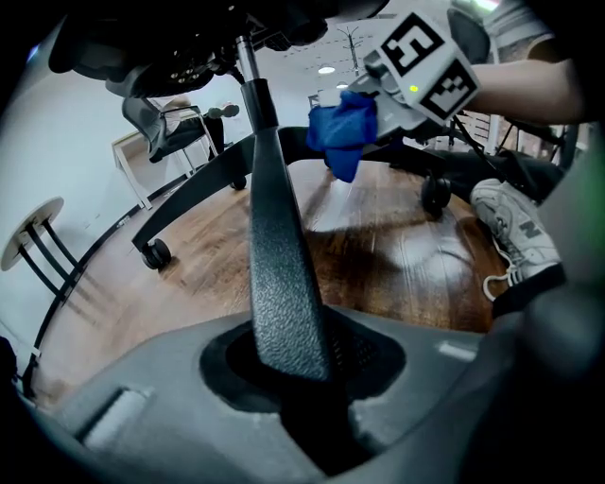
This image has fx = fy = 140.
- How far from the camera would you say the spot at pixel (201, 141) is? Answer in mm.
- 1511 mm
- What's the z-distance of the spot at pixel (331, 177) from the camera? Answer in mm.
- 432 mm
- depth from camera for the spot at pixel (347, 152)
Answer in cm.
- 15.4 cm
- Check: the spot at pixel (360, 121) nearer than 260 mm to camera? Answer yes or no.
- yes
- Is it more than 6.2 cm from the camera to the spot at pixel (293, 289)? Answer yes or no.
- yes
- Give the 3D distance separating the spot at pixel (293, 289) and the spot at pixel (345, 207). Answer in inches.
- 9.6 in
